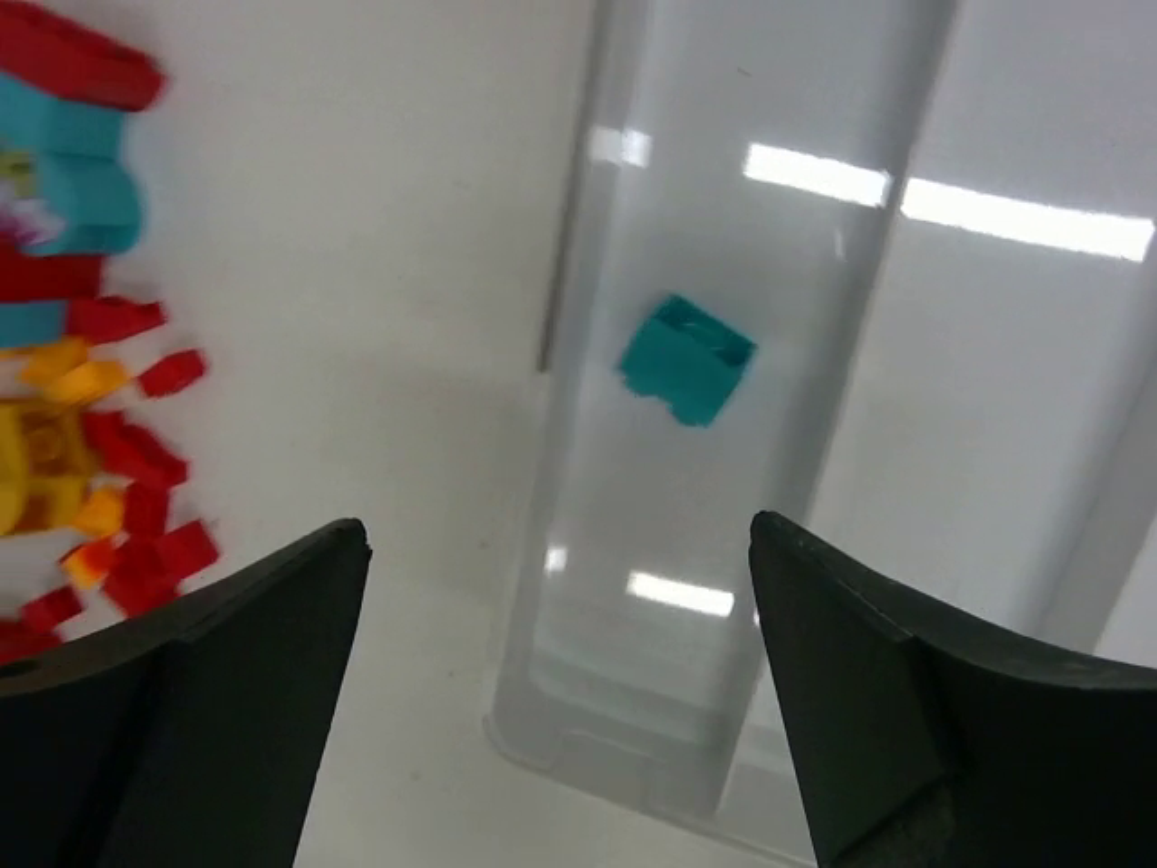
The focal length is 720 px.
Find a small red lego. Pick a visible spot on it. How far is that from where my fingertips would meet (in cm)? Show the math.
Where the fingertips would meet: at (556, 531), depth ≈ 14.9 cm
Small red lego: at (178, 369), depth ≈ 28.2 cm
Ahead = object depth - fingertip depth = 28.2 - 14.9 = 13.3 cm
Right of the fingertips ≈ -15.5 cm
Down from the fingertips ≈ -4.7 cm
Straight-line distance = √(ahead² + right² + down²) = √(13.3² + (-15.5)² + (-4.7)²) = 21.0 cm
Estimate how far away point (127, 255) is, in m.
0.288
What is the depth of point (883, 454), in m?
0.220
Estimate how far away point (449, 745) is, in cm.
30.9
